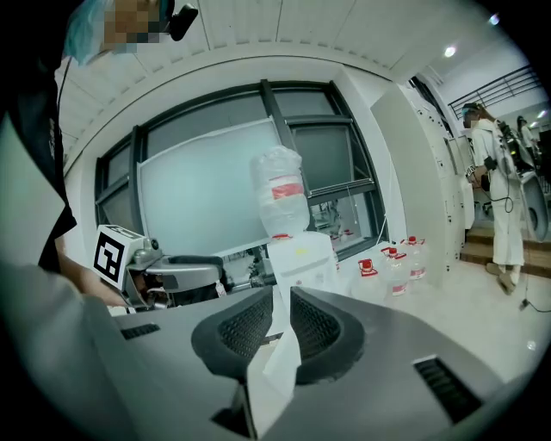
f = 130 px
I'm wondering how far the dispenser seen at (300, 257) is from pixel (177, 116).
Approximately 216.2 cm
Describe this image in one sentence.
A fisheye gripper-camera view of a bright white room, with a water dispenser, large windows and a few people around.
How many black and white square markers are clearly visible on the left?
Just one
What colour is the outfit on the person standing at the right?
The outfit is white.
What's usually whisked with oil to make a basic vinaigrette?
Vinegar
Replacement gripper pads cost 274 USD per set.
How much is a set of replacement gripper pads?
A set costs 274 USD.
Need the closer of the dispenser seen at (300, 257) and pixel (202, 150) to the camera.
The dispenser seen at (300, 257)
